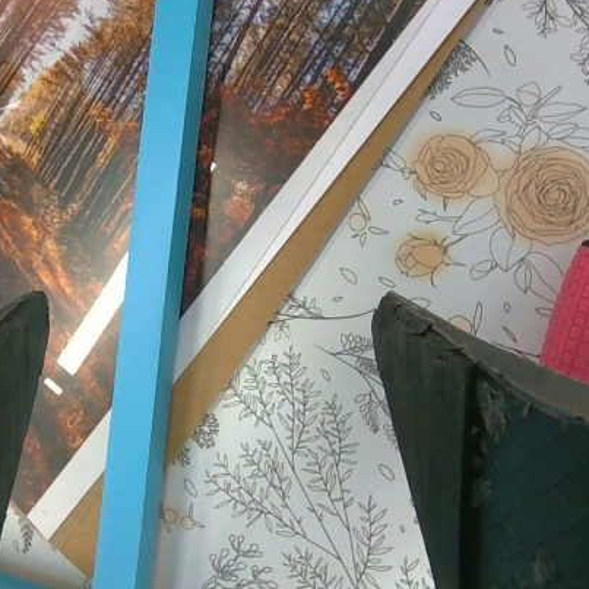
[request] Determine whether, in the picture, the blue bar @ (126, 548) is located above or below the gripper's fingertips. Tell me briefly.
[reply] The blue bar @ (126, 548) appears below the gripper's fingertips in the picture.
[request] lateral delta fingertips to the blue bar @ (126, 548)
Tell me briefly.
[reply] 38 mm left, roughly.
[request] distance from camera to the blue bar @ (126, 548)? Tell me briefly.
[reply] Somewhere near 247 mm.
